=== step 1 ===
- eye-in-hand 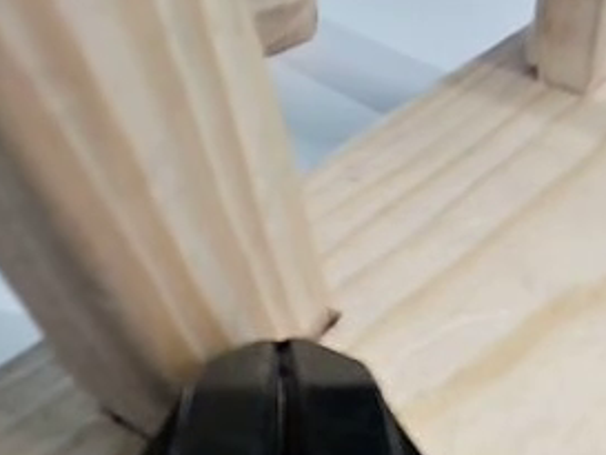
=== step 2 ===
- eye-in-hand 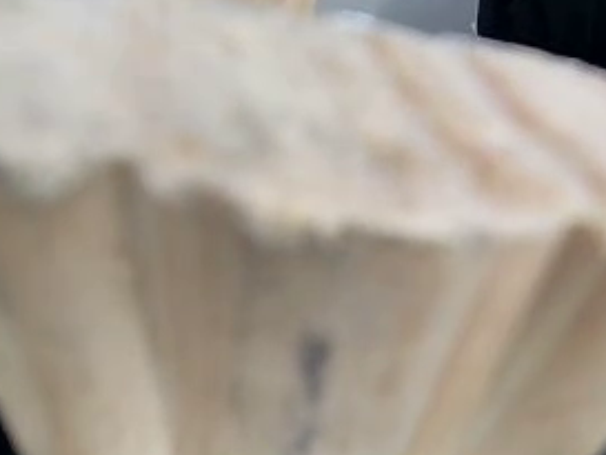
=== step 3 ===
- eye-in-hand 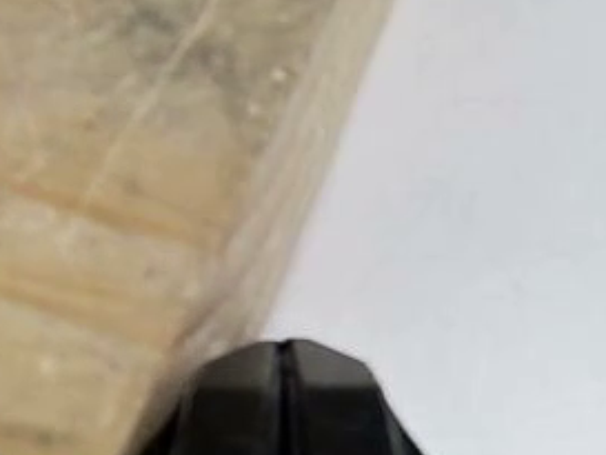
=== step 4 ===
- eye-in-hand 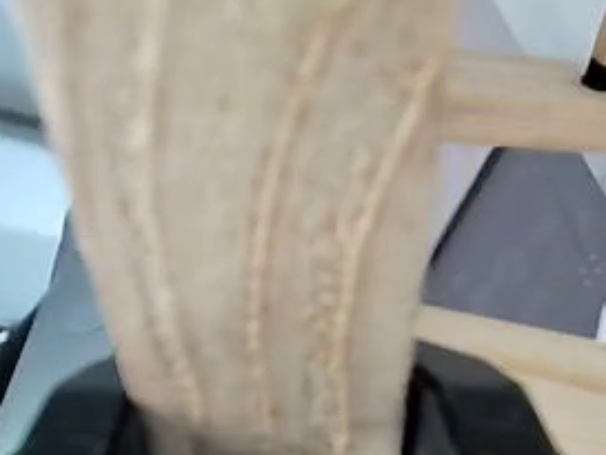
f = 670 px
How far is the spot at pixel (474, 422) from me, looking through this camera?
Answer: 64 mm.
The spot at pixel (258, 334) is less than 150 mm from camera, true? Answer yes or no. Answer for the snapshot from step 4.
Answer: Yes.
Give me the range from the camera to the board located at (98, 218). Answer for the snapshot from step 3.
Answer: 86 mm.
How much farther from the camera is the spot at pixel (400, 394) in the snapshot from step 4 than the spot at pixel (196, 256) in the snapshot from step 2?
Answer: 24 mm.
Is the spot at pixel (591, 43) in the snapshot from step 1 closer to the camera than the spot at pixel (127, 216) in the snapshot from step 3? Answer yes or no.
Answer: No.
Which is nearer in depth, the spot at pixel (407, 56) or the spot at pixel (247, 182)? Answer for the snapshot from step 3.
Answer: The spot at pixel (247, 182).
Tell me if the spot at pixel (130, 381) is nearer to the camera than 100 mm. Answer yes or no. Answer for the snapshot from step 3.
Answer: Yes.
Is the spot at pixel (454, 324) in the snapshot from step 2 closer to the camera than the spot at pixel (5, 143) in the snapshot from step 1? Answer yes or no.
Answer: Yes.
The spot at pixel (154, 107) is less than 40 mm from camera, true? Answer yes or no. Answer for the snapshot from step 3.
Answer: No.
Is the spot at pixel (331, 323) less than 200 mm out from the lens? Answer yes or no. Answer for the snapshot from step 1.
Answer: Yes.
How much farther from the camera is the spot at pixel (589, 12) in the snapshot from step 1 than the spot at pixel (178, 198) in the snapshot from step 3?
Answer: 103 mm.
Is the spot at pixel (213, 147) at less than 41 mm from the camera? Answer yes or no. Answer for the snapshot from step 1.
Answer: No.
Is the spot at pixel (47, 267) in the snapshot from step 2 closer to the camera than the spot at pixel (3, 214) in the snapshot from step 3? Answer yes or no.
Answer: Yes.
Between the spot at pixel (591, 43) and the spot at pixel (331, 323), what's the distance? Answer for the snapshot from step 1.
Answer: 121 mm.
